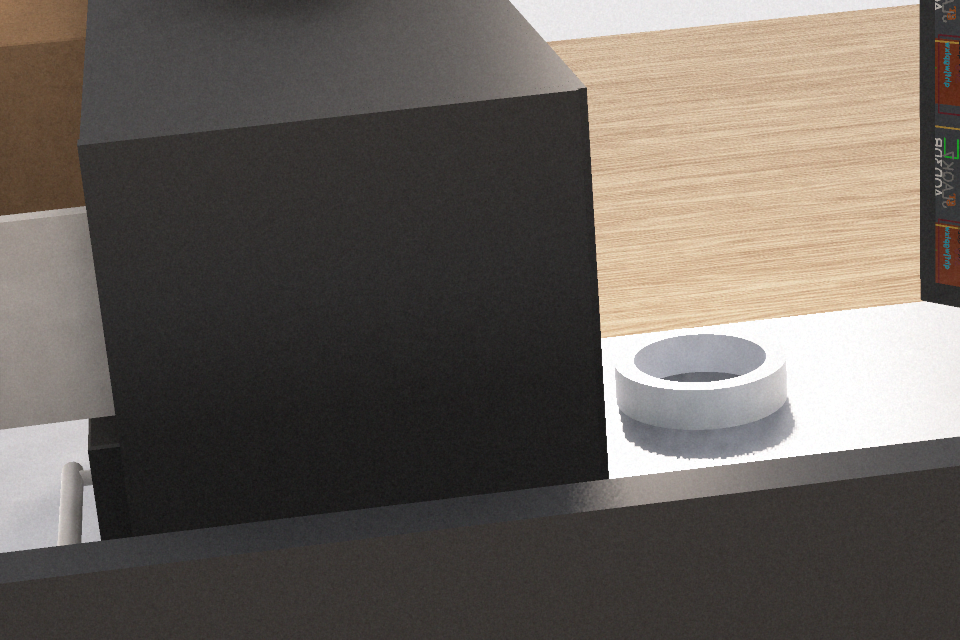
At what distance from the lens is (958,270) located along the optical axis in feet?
3.606

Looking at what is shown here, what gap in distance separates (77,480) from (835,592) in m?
0.519

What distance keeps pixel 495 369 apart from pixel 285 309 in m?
0.075

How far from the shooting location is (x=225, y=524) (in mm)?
741

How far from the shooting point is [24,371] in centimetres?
72.6

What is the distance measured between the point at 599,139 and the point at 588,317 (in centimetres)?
408.6

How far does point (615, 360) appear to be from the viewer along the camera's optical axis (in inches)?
49.00

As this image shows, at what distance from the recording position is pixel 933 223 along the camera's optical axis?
1.101 metres

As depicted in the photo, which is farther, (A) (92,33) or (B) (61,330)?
(A) (92,33)

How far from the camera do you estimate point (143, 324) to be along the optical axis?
712 millimetres

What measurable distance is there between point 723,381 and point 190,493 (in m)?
0.524

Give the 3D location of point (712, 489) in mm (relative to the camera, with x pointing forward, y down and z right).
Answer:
(621, 49, 67)

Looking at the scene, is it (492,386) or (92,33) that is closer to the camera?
(492,386)

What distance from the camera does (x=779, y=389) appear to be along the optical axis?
3.999ft

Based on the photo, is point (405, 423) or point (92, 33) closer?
point (405, 423)

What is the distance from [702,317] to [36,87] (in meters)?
2.820

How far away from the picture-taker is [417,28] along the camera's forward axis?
81.8 centimetres

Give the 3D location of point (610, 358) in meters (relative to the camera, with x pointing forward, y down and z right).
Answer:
(1.314, 0.023, 0.079)

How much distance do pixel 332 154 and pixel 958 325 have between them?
710 millimetres

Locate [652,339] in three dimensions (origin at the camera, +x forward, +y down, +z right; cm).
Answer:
(127.2, 1.1, 10.2)

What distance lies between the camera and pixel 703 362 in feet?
4.202
